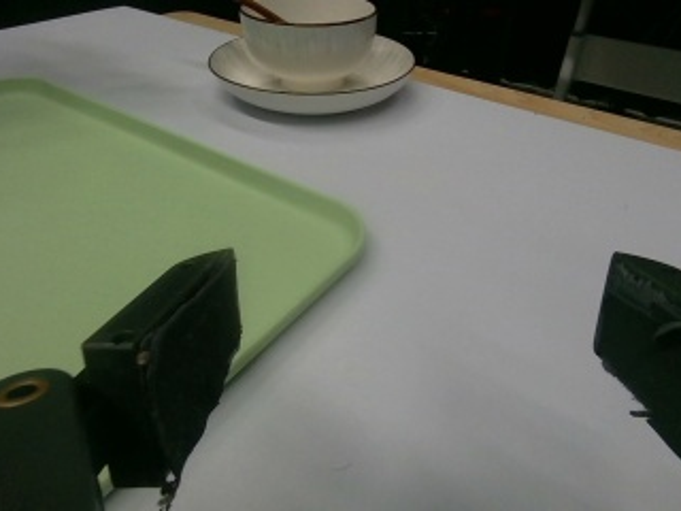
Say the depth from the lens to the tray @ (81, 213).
11.1 in
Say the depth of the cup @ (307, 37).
13.7 in
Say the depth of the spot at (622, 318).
3.2 in
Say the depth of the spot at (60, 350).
8.1 in
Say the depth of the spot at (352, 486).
6.3 in
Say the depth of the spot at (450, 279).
9.4 in
